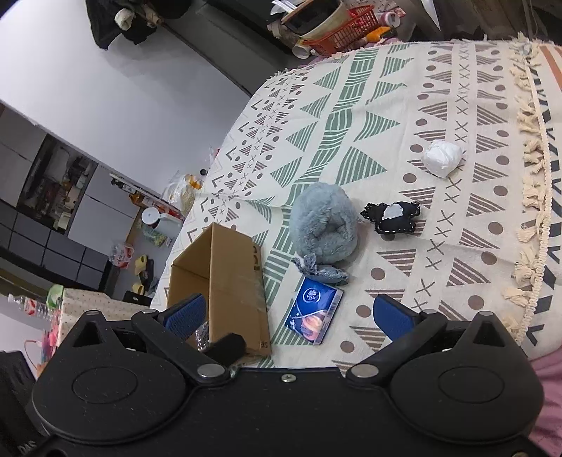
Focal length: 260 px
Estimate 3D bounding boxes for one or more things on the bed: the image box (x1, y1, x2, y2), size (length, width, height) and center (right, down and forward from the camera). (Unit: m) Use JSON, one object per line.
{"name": "crumpled white paper ball", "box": [421, 140, 462, 178], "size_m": [0.047, 0.036, 0.022], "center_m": [0.189, -0.084, 0.256]}
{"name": "black felt toy", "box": [360, 202, 420, 233], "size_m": [0.064, 0.039, 0.028], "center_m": [0.123, -0.010, 0.276]}
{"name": "blue fluffy plush ball", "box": [289, 182, 358, 265], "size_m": [0.081, 0.054, 0.082], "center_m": [0.059, 0.001, 0.292]}

